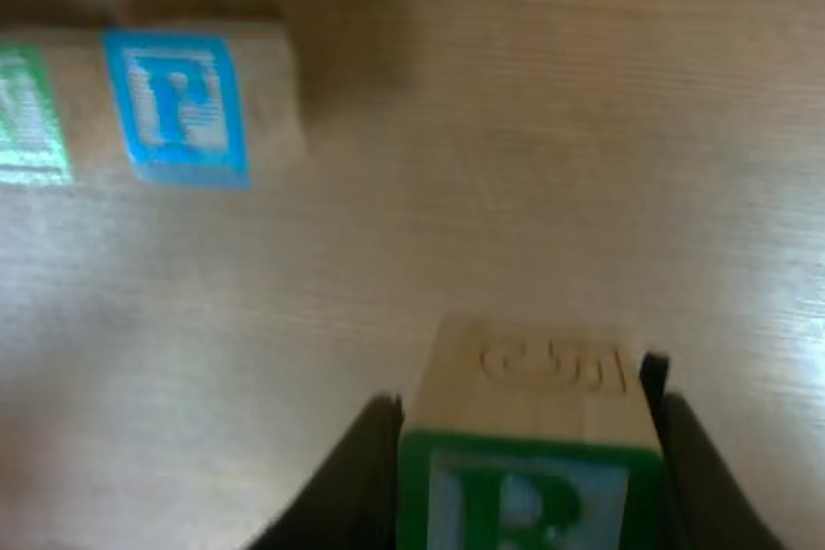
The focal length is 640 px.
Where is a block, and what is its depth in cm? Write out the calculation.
Pixel: (531, 463)
Edges: (402, 436), (656, 436)
Size in pixels = 656 - 402 = 254 px
Actual size ≈ 2.9 cm
Depth = focal length * actual size / size in pixels = 640 * 2.9 / 254 = 7.3 cm
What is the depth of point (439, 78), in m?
0.165
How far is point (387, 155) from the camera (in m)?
0.175
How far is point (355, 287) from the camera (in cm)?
19.2
